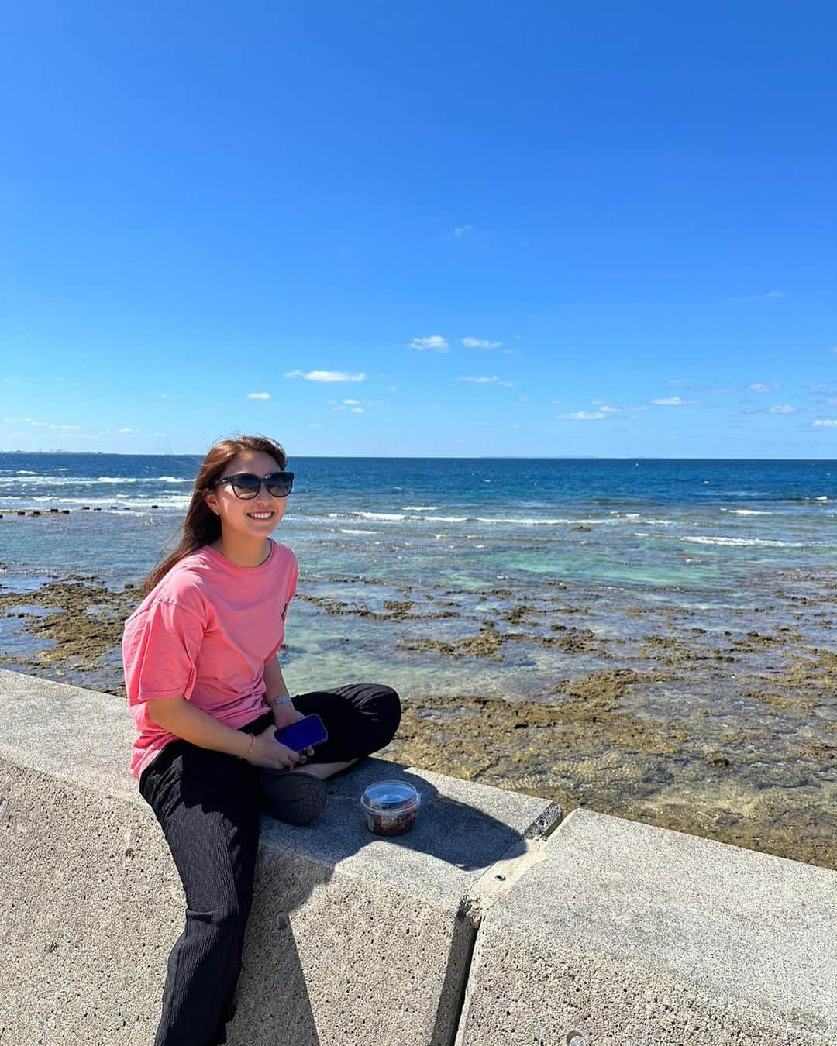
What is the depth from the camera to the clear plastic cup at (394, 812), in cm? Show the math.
Edges: (359, 802), (421, 802)
Real span across the line of sight ≈ 18.3 cm
Apparent span = 421 − 359 = 62 px
Focal length ≈ 790 px
Depth = focal length × real span ÷ apparent span = 790 × 18.3 ÷ 62 = 233.2 cm
